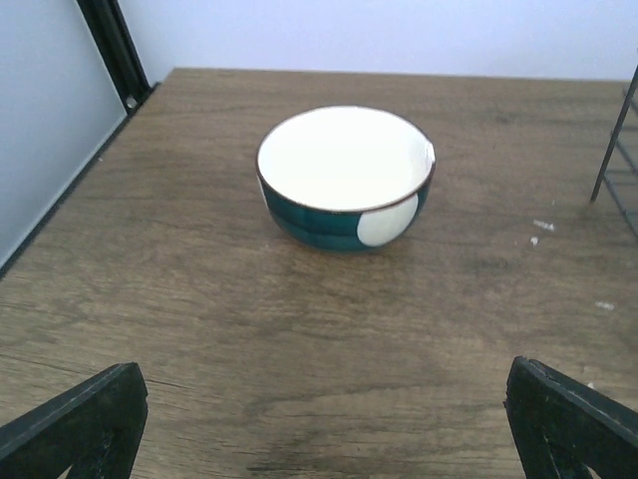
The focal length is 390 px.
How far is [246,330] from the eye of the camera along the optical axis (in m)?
0.238

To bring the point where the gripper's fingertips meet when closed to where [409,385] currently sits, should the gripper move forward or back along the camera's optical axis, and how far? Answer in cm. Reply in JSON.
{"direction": "forward", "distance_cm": 11.8}

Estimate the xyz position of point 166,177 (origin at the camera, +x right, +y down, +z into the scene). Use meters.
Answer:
(-0.136, -0.057, 0.339)

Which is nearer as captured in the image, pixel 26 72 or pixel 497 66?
pixel 26 72

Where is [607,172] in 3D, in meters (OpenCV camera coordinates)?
(0.240, -0.060, 0.325)

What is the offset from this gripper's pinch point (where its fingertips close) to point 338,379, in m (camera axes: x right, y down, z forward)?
(0.008, 0.041, 0.121)

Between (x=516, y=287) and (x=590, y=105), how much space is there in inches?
10.53

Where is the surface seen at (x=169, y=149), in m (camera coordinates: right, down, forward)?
(-0.144, -0.088, 0.366)

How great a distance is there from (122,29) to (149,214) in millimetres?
274

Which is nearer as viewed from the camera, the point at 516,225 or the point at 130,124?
the point at 516,225

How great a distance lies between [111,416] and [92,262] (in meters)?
0.232

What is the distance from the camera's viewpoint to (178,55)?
47.1 centimetres

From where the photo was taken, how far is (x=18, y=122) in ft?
1.142

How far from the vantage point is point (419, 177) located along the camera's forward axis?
0.840 ft

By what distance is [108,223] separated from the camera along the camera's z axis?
0.997 feet

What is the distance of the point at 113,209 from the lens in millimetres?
314

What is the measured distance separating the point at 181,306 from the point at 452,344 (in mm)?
169

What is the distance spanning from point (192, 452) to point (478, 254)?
0.213 meters

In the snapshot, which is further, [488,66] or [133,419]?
[488,66]

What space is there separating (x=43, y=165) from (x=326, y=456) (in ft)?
1.247

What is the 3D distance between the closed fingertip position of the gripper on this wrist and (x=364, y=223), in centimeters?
13.5

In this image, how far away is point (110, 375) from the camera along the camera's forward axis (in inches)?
3.25

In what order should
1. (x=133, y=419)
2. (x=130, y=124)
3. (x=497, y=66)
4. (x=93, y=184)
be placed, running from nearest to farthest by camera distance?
(x=133, y=419) → (x=93, y=184) → (x=130, y=124) → (x=497, y=66)

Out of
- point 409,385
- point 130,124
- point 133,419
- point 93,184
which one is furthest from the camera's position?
point 130,124

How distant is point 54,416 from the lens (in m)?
0.066

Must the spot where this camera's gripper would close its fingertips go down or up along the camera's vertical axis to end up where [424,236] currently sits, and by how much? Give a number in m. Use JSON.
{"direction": "up", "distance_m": 0.040}

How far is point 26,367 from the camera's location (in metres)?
0.226
